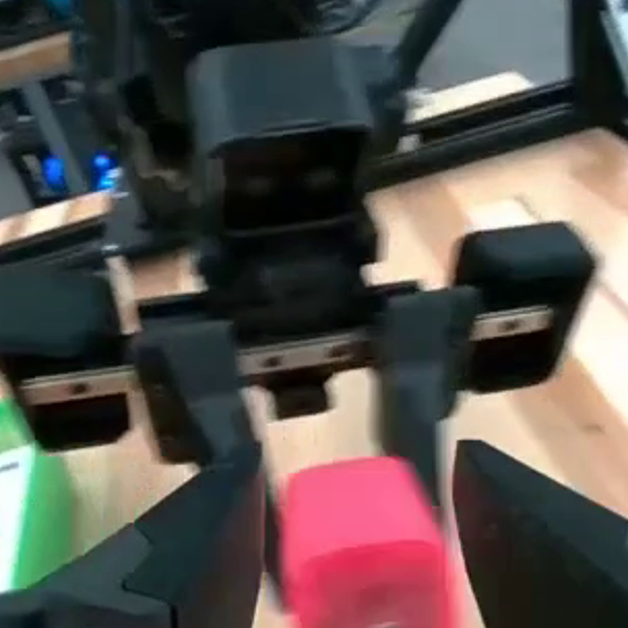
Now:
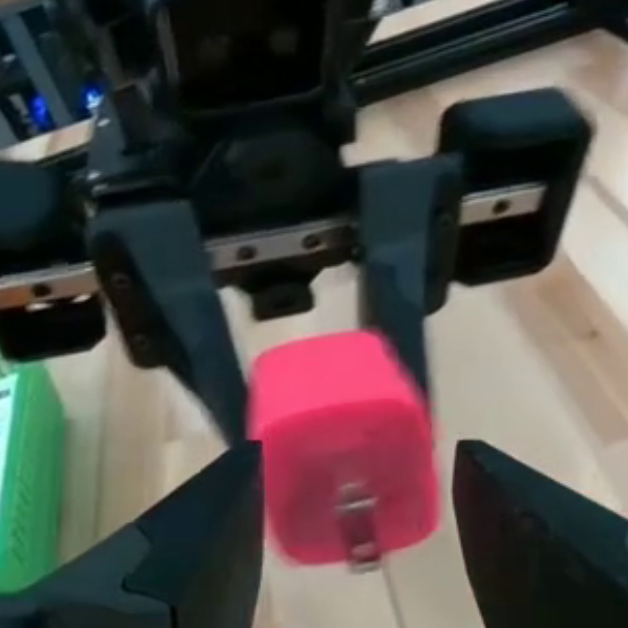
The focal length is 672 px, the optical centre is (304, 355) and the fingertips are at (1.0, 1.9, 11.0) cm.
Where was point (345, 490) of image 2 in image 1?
out of view
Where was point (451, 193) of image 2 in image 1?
[465, 316]
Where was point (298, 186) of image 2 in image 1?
[324, 304]
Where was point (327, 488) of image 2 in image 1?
[355, 619]
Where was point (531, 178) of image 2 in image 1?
[540, 301]
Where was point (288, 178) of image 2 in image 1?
[315, 297]
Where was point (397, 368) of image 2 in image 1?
[421, 503]
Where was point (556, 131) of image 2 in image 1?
[564, 266]
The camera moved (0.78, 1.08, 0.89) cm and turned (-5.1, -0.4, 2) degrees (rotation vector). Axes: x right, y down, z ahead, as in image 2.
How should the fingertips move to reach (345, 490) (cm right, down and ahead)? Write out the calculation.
Match in image 1: out of view, so can't triangulate
Estimated depth: about 12.3 cm
Right of the camera = (x - centre x) * depth / focal length = (345 - 304) * 12.3 / 672 = 0.8 cm
Down from the camera = (y - centre y) * depth / focal length = (490 - 355) * 12.3 / 672 = 2.5 cm
Offset = (right, down, depth) - fingertips = (0.8, 2.5, 12.3) - (1.0, 1.9, 11.0) = (-0.2, 0.6, 1.3) cm
Between the fingers? maybe
